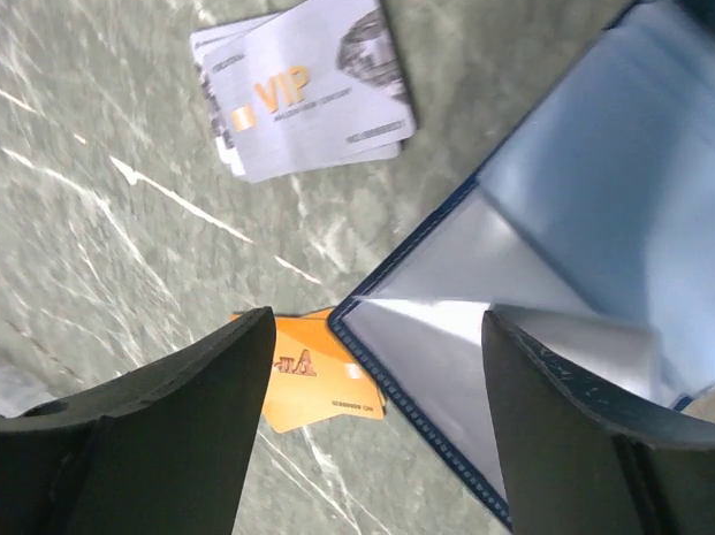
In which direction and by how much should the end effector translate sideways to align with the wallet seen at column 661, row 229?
Roughly 0.078 m to the right.

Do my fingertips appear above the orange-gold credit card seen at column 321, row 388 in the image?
Yes.

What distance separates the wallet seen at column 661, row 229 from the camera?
The depth is 0.135 m.

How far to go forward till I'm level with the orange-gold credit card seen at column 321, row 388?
0.029 m along the approach axis.

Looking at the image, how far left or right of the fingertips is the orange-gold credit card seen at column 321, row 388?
Around 0.033 m to the left.

